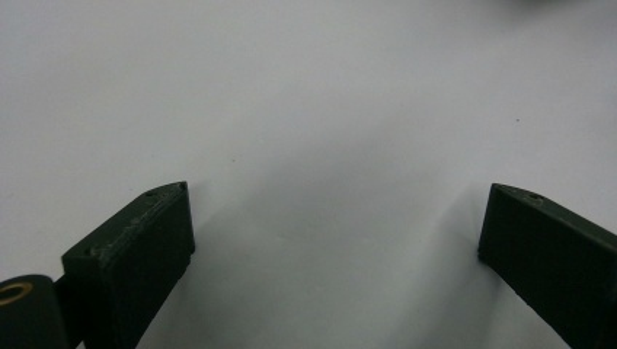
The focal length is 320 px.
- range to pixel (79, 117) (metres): 0.122
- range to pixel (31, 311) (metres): 0.047
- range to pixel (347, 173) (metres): 0.110
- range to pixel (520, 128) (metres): 0.118
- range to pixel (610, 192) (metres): 0.105
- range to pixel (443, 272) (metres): 0.094
